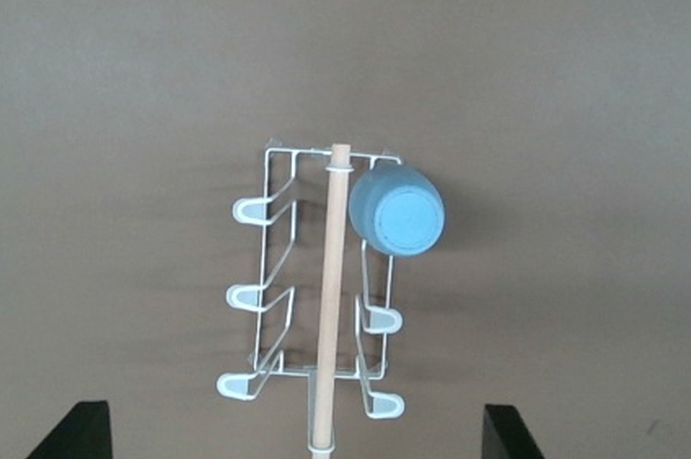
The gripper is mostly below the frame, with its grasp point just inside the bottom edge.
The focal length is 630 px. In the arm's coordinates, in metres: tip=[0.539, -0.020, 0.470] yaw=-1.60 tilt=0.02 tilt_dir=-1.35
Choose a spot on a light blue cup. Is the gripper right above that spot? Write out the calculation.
Light blue cup: pixel (398, 214)
Going straight down, the gripper lands at: (317, 227)
Gap right in the picture ~ 0.062 m
Gap up in the picture ~ 0.028 m
Picture right, in the arm's axes = (cos(yaw), sin(yaw)) = (cos(-1.60), sin(-1.60)) = (-0.029, -1.000)
Picture up, in the arm's axes = (-sin(yaw), cos(yaw)) = (1.000, -0.029)
Move = gap right * picture right + gap up * picture up = 0.062 * (-0.029, -1.000) + 0.028 * (1.000, -0.029) = (0.026, -0.063) m
New position = tip + move = (0.539, -0.020) + (0.026, -0.063) = (0.565, -0.083) m
Distance to move = sqrt(0.026**2 + (-0.063)**2) = 0.068 m
Lined up (within 0.02 m)? 0.068 >= 0.02, so no
